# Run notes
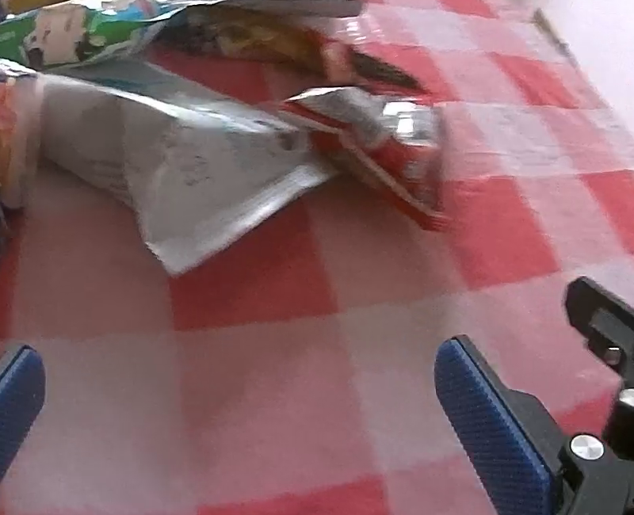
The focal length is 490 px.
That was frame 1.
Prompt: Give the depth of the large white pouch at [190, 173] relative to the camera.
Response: 148 millimeters.

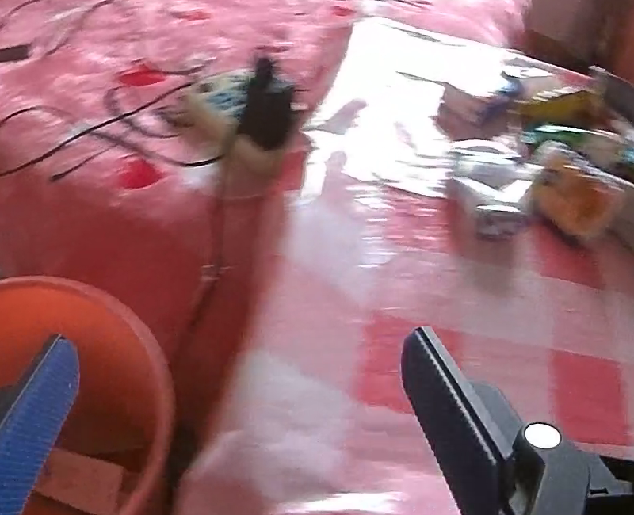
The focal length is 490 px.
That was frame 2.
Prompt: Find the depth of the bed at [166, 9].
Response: 810 millimeters.

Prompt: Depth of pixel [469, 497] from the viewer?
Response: 80 millimeters.

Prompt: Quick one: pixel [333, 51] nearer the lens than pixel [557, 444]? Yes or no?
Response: No.

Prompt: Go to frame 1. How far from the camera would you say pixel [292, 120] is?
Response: 176 millimeters.

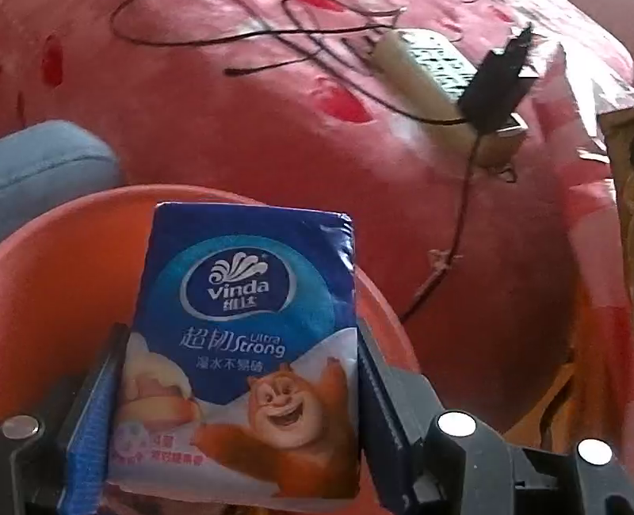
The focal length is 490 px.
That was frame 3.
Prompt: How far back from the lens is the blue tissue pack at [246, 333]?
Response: 104 millimeters.

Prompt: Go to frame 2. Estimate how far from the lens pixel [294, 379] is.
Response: 206 millimeters.

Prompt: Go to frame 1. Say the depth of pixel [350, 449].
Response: 143 millimeters.

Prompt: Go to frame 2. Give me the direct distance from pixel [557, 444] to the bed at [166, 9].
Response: 948 millimeters.

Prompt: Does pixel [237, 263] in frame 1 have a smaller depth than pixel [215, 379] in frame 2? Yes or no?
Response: Yes.

